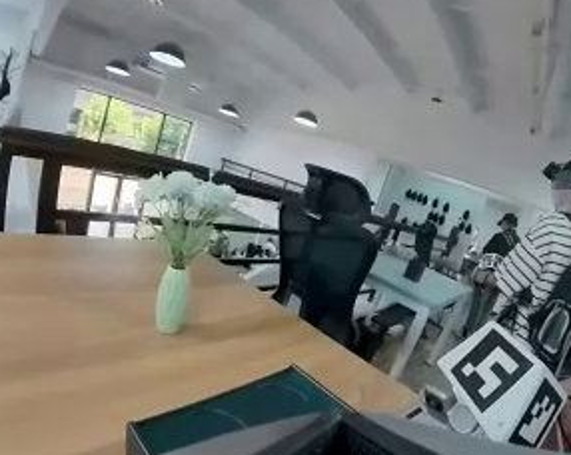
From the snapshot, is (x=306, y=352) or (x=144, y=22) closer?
(x=306, y=352)

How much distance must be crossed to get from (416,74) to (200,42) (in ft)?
14.02

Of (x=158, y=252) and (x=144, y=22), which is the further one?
(x=144, y=22)

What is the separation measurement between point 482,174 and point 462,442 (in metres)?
5.67

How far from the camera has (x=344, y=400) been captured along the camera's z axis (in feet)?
1.55

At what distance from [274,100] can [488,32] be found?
472.1 cm

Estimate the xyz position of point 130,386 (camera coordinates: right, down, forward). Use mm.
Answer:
(-225, 215, 374)

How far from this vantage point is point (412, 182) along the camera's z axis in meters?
5.30

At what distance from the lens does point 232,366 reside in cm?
48.7

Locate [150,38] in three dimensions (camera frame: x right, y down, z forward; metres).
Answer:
(-2.716, -3.742, 5.468)

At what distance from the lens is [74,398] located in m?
0.32

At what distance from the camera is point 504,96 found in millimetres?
4004

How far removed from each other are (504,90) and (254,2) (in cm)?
405.2

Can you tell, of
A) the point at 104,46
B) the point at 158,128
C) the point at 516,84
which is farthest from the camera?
the point at 158,128

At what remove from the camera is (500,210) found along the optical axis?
14.517ft

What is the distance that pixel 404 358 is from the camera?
1.33 m

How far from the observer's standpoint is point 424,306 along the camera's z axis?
1.29 m

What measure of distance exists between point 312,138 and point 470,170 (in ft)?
10.52

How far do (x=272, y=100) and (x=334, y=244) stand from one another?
6.50 meters

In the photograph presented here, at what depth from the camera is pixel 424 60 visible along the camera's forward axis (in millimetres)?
4329

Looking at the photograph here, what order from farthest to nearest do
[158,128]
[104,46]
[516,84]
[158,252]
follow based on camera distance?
[158,128] → [104,46] → [516,84] → [158,252]

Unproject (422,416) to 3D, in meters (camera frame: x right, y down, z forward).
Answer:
(0.111, 0.156, 0.203)

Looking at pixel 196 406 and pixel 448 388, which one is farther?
pixel 196 406
